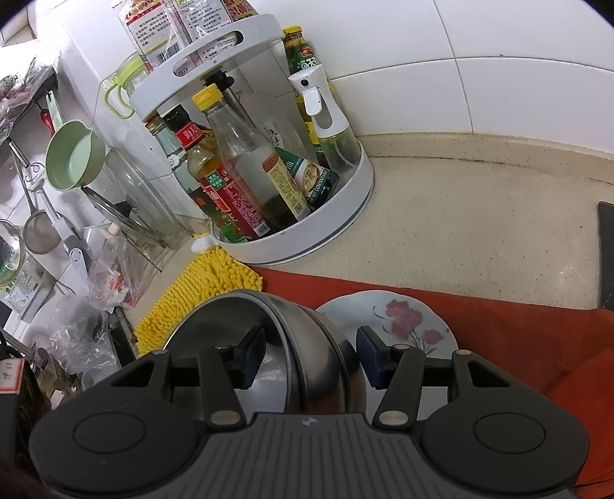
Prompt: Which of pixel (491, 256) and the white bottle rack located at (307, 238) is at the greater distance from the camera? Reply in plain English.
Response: Probably the white bottle rack located at (307, 238).

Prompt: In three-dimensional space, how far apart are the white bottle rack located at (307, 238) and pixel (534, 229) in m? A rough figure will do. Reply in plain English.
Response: Roughly 0.30 metres.

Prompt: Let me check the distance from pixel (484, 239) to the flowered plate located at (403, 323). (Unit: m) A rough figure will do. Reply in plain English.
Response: ~0.15 metres

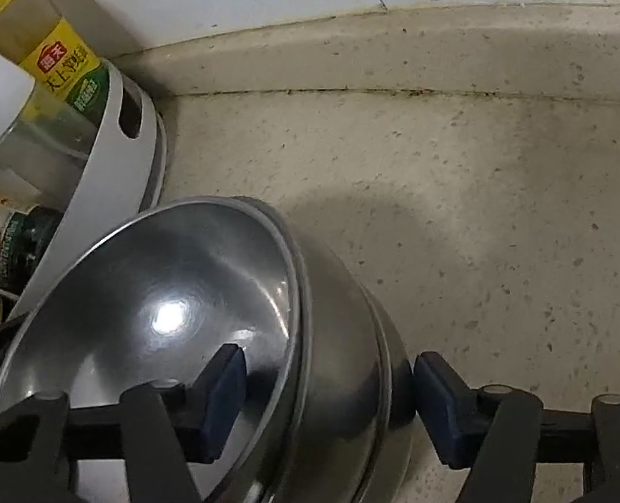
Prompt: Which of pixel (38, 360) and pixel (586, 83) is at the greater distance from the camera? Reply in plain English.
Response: Probably pixel (586, 83).

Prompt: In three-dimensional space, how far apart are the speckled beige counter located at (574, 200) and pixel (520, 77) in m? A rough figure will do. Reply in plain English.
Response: Roughly 0.06 metres.

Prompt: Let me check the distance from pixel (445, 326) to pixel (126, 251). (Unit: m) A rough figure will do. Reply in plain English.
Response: ~0.11 metres

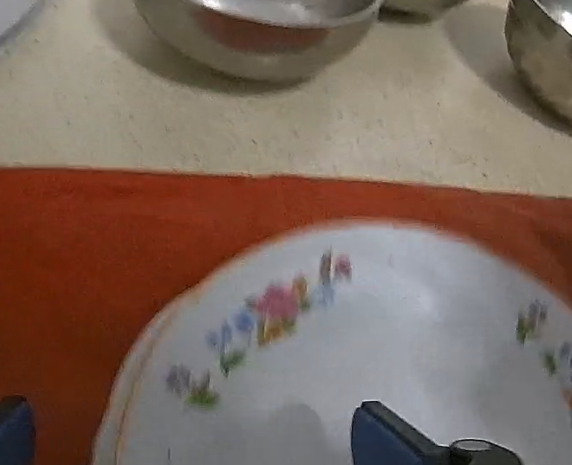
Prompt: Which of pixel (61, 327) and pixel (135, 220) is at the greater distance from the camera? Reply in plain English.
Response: Probably pixel (135, 220).

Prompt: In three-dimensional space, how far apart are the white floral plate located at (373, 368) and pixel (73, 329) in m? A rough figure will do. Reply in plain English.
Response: Roughly 0.09 metres.

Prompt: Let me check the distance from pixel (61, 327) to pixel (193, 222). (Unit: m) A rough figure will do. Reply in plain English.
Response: ~0.06 metres

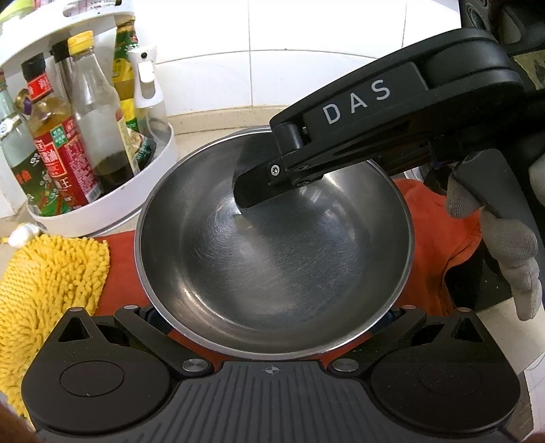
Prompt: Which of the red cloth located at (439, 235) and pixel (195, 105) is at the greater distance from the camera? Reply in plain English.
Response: Probably pixel (195, 105).

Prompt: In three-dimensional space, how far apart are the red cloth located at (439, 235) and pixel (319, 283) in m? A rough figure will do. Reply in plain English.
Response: Roughly 0.24 metres.

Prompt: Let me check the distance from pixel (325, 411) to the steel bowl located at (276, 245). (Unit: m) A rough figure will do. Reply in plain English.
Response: ~0.10 metres

